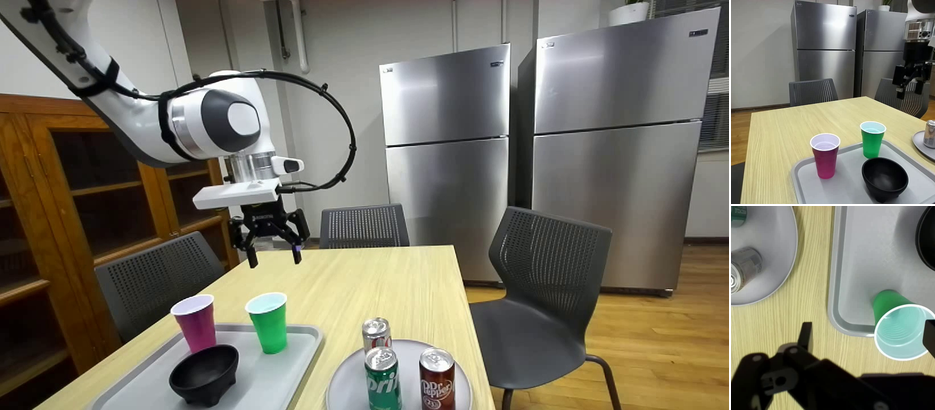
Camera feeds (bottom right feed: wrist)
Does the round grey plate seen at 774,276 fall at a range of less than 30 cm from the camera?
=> No.
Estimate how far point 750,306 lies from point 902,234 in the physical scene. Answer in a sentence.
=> The distance from point 902,234 to point 750,306 is 31.9 cm.
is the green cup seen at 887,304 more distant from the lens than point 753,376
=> Yes.
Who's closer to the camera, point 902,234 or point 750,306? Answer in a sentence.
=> In the depth comparison of point 902,234 and point 750,306, the closer one is point 902,234.
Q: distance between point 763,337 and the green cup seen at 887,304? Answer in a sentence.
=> The distance separating point 763,337 and the green cup seen at 887,304 is roughly 27.4 cm.
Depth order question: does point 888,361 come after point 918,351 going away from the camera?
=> Yes.
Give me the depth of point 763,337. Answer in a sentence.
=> Along the camera's viewing axis, point 763,337 is 44.6 cm out.
